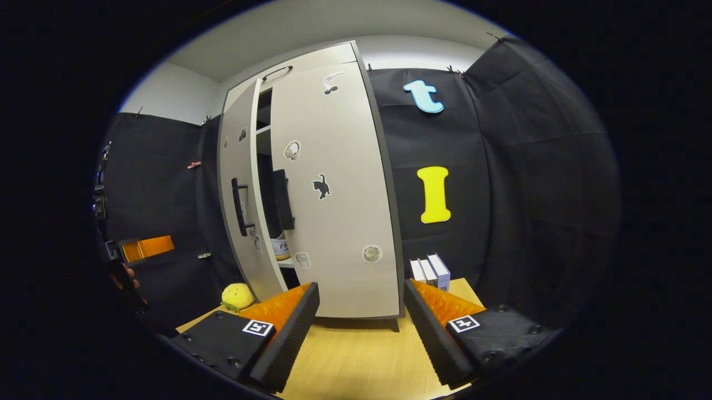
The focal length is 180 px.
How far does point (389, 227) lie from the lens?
365 millimetres

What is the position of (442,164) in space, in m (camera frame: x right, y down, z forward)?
(0.414, -0.219, 0.767)

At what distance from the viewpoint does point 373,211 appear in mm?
363

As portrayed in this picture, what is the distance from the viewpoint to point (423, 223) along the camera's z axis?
0.799 meters

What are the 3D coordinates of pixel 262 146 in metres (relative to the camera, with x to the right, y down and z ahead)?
(-0.357, -0.247, 0.568)

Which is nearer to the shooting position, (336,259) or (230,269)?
(336,259)

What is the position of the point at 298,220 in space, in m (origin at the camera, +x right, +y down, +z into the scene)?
(-0.132, 0.040, 0.384)

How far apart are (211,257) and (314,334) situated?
98.5 cm

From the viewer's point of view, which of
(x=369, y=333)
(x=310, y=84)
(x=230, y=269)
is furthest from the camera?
(x=230, y=269)

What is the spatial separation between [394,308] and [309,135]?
53.2cm

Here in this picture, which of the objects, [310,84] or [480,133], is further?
[480,133]

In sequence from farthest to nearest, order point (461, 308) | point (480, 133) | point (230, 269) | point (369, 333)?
point (230, 269) → point (480, 133) → point (369, 333) → point (461, 308)

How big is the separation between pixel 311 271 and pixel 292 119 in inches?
16.66

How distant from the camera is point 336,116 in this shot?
13.70 inches

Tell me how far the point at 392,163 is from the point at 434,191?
0.248m

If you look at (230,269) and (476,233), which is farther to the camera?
(230,269)

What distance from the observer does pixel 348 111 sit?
34.3 cm

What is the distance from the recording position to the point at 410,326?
0.429 meters

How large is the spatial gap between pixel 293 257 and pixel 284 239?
116 mm

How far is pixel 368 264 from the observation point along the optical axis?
14.89 inches

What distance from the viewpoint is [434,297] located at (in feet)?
0.327

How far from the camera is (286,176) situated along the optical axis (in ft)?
1.237

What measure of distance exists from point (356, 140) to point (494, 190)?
0.806m
